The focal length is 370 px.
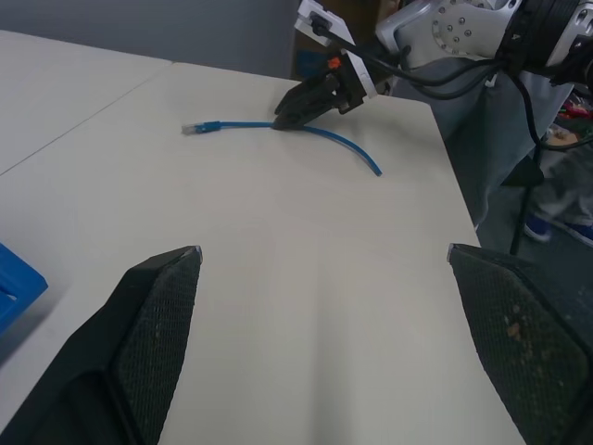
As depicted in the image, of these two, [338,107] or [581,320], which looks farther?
[338,107]

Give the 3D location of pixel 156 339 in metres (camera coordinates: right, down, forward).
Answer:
(-0.027, 0.022, 0.070)

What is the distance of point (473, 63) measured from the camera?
33.4 centimetres

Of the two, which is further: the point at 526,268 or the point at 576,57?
the point at 576,57

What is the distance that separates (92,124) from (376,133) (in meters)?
0.309

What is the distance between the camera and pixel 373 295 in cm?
24.2

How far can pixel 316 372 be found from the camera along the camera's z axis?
0.200 metres

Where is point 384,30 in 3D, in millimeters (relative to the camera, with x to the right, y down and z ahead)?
(82, -183, 340)

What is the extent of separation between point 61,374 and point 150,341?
0.015 meters

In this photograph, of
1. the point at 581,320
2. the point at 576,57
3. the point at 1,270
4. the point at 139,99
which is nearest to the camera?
the point at 581,320

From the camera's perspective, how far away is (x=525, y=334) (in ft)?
0.227

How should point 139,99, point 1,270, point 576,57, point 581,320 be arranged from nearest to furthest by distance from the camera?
point 581,320 < point 1,270 < point 576,57 < point 139,99

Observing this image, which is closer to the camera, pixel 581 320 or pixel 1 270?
pixel 581 320

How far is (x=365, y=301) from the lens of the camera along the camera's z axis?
238 mm

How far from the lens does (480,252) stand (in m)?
0.089

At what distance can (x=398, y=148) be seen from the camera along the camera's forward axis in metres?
0.409

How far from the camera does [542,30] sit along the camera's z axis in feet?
0.944

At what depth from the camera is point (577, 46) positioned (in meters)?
0.285

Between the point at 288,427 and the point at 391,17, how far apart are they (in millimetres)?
351

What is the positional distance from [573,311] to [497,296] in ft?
0.053

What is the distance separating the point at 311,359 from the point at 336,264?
0.247ft

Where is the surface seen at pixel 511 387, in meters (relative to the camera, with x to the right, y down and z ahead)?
(0.044, 0.033, 0.073)

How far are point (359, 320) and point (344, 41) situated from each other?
0.254m
